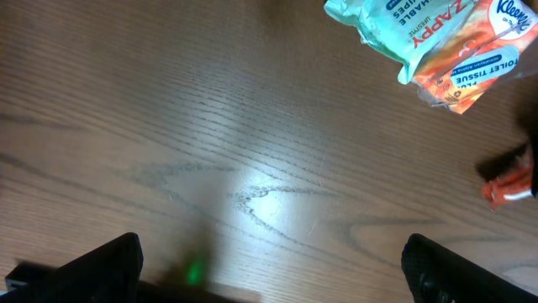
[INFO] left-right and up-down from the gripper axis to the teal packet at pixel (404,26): Right: 8.5 cm / up: 6.8 cm
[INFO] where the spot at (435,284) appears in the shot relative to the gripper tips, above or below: Below
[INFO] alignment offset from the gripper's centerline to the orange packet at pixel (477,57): Right: 14.1 cm / up: 4.9 cm
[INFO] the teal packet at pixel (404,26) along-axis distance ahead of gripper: 11.9 cm
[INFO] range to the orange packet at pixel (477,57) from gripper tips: 19.3 cm
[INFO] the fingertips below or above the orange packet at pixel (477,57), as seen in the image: Below
